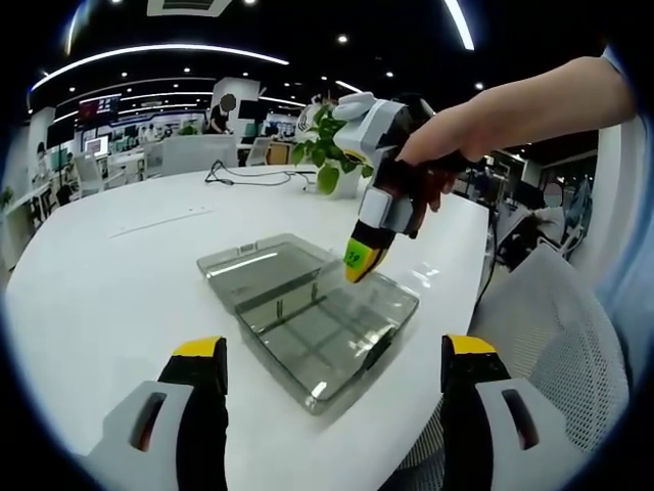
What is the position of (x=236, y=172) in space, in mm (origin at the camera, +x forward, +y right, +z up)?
(921, -458, 346)

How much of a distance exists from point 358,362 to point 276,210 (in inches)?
17.01

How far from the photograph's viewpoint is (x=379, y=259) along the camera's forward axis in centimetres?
21.4

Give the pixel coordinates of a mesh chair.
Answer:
(552,339)

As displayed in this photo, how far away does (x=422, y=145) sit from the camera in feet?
0.50

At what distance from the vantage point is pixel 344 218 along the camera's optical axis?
553 mm

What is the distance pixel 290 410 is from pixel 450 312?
0.840 ft

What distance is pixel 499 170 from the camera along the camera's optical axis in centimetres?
378.0

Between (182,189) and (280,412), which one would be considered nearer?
(280,412)

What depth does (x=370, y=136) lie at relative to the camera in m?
0.17

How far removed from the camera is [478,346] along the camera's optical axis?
0.08 meters

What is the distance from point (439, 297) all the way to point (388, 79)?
16.348ft

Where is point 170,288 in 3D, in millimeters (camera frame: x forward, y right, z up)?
(224, -217, -59)

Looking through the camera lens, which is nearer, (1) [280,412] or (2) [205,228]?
(1) [280,412]

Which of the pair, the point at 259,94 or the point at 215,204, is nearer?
the point at 215,204

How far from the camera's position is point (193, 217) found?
16.75 inches

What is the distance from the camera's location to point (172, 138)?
2.551 feet

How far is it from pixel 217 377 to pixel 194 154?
120.2cm

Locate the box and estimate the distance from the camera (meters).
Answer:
(308,308), 0.252 meters
